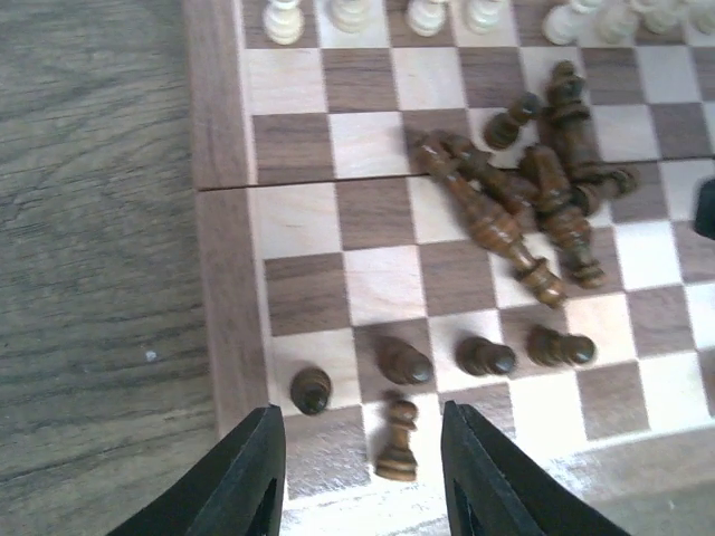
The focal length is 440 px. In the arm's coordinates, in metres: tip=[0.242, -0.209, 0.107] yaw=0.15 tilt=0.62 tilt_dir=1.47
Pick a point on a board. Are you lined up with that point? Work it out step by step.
Board: pixel (336, 250)
Where the gripper would land if lowered straight down: (332, 394)
Gap right in the image: about 0.002 m
Gap up in the image: about 0.054 m
Image right, in the arm's axes = (cos(yaw), sin(yaw)) = (cos(0.15), sin(0.15)) = (0.989, 0.149)
Image up, in the arm's axes = (-sin(yaw), cos(yaw)) = (-0.149, 0.989)
Move = gap right * image right + gap up * image up = 0.002 * (0.989, 0.149) + 0.054 * (-0.149, 0.989) = (-0.006, 0.054) m
Target = tip + move = (0.242, -0.209) + (-0.006, 0.054) = (0.236, -0.155) m
Distance to move = sqrt((-0.006)^2 + 0.054^2) = 0.054 m
Lined up (within 0.02 m)? 0.054 >= 0.02, so no
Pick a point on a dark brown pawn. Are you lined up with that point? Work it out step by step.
Dark brown pawn: pixel (311, 388)
Where the gripper would land if lowered straight down: (332, 394)
Gap right in the image: about -0.008 m
Gap up in the image: about 0.004 m
Image right, in the arm's axes = (cos(yaw), sin(yaw)) = (cos(0.15), sin(0.15)) = (0.989, 0.149)
Image up, in the arm's axes = (-sin(yaw), cos(yaw)) = (-0.149, 0.989)
Move = gap right * image right + gap up * image up = -0.008 * (0.989, 0.149) + 0.004 * (-0.149, 0.989) = (-0.009, 0.003) m
Target = tip + move = (0.242, -0.209) + (-0.009, 0.003) = (0.233, -0.206) m
Distance to move = sqrt((-0.009)^2 + 0.003^2) = 0.009 m
Lined up (within 0.02 m)? 0.009 < 0.02, so yes
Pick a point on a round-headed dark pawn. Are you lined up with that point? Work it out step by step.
Round-headed dark pawn: pixel (480, 357)
Where the gripper would land if lowered straight down: (332, 394)
Gap right in the image: about 0.052 m
Gap up in the image: about 0.013 m
Image right, in the arm's axes = (cos(yaw), sin(yaw)) = (cos(0.15), sin(0.15)) = (0.989, 0.149)
Image up, in the arm's axes = (-sin(yaw), cos(yaw)) = (-0.149, 0.989)
Move = gap right * image right + gap up * image up = 0.052 * (0.989, 0.149) + 0.013 * (-0.149, 0.989) = (0.049, 0.021) m
Target = tip + move = (0.242, -0.209) + (0.049, 0.021) = (0.291, -0.188) m
Distance to move = sqrt(0.049^2 + 0.021^2) = 0.053 m
Lined up (within 0.02 m)? 0.053 >= 0.02, so no
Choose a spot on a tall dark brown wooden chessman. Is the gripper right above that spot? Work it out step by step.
Tall dark brown wooden chessman: pixel (396, 463)
Where the gripper would land if lowered straight down: (332, 394)
Gap right in the image: about 0.022 m
Gap up in the image: about -0.024 m
Image right, in the arm's axes = (cos(yaw), sin(yaw)) = (cos(0.15), sin(0.15)) = (0.989, 0.149)
Image up, in the arm's axes = (-sin(yaw), cos(yaw)) = (-0.149, 0.989)
Move = gap right * image right + gap up * image up = 0.022 * (0.989, 0.149) + (-0.024) * (-0.149, 0.989) = (0.025, -0.020) m
Target = tip + move = (0.242, -0.209) + (0.025, -0.020) = (0.267, -0.229) m
Distance to move = sqrt(0.025^2 + (-0.020)^2) = 0.032 m
Lined up (within 0.02 m)? 0.032 >= 0.02, so no
